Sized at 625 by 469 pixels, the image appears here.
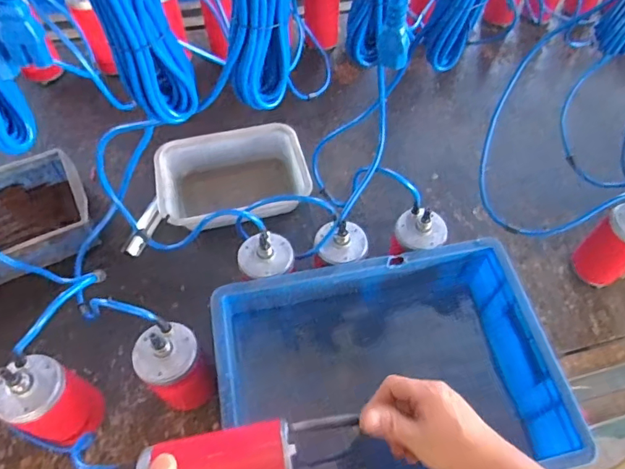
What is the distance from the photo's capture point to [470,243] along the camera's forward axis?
0.661m

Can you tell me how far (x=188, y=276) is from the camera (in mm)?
787

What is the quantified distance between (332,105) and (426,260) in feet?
1.578

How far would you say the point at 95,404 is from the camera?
0.643 metres

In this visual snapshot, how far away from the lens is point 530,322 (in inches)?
23.06

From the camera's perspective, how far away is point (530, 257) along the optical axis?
0.794m

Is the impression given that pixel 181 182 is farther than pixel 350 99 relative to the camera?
No

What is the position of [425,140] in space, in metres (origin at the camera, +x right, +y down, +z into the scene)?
(0.230, -0.192, 0.946)

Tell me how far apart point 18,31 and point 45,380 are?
386 mm

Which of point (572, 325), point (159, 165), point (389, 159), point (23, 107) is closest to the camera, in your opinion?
point (23, 107)

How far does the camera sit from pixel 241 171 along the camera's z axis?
2.890 ft

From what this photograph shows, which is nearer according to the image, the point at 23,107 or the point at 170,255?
the point at 23,107

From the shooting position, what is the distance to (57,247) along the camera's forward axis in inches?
30.21

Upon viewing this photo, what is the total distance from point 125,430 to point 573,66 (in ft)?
3.850

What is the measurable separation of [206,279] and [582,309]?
24.03 inches

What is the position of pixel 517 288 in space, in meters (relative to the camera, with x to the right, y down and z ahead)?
(0.270, 0.070, 0.605)

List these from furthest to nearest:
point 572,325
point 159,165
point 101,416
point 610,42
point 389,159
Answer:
point 389,159 → point 159,165 → point 572,325 → point 101,416 → point 610,42

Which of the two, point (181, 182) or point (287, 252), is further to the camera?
point (181, 182)

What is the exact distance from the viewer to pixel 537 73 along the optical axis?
1037mm

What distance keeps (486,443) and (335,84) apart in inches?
31.12

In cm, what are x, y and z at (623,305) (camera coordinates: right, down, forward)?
(51.1, 11.6, 74.3)

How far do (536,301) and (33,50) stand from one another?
73.5 centimetres

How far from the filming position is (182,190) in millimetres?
862
